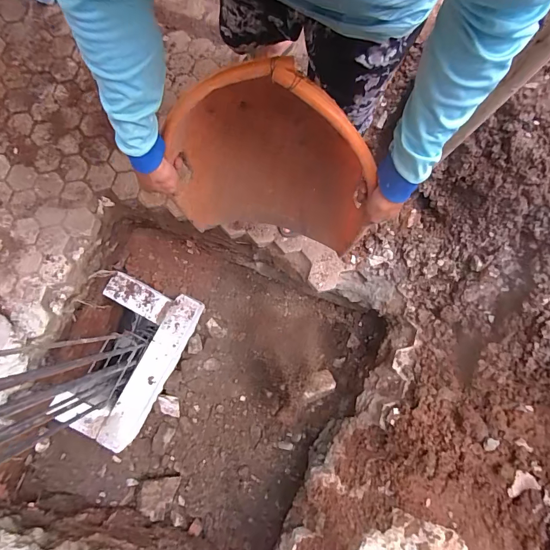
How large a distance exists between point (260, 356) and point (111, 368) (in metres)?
0.550

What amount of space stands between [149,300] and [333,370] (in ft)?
2.560

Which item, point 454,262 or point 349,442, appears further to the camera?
point 349,442

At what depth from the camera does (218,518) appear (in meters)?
1.470

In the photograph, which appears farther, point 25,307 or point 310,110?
point 25,307

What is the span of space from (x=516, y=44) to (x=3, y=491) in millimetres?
1733

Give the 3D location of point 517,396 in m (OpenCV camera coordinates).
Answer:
(0.687, 0.338, 1.089)

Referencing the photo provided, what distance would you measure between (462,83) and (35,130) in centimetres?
140.9

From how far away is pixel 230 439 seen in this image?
1517 mm

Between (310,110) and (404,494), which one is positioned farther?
(404,494)

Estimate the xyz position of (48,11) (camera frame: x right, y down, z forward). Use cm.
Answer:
(-86.1, -100.5, 134.1)

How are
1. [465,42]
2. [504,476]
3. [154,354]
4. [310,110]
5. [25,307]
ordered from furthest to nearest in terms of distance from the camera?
1. [154,354]
2. [25,307]
3. [504,476]
4. [310,110]
5. [465,42]

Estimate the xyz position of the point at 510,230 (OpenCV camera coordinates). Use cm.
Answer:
(67.5, -13.4, 106.0)

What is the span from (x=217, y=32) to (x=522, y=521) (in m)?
1.838

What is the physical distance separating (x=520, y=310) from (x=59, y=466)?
1.666 meters

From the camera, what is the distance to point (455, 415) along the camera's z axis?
3.671ft

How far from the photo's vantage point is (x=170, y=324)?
4.739 feet

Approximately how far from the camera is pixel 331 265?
126.0 cm

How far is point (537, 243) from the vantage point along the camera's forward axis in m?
1.032

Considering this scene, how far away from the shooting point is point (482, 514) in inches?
41.99

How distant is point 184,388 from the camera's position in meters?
1.576

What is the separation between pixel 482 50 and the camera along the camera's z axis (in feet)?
1.143

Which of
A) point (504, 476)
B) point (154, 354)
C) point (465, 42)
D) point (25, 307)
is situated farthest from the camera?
point (154, 354)
